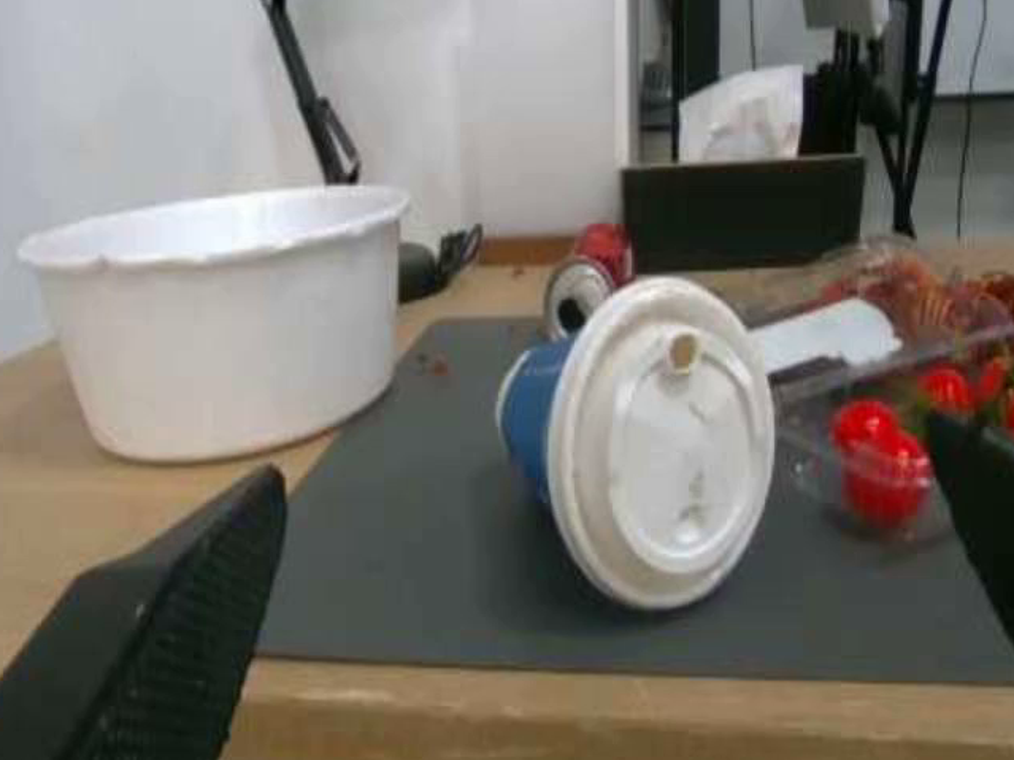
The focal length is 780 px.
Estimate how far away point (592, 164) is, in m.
0.81
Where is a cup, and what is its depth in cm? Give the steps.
Pixel: (638, 437)
Endpoints: (554, 513), (765, 375)
Size in pixels = √((765 - 554)² + (513 - 375)²) = 252 px
Physical size ≈ 8.6 cm
Distance = focal length × physical size / size in pixels = 780 × 8.6 / 252 = 26.6 cm
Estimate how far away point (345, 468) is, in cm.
40.9
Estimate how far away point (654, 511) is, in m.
0.26
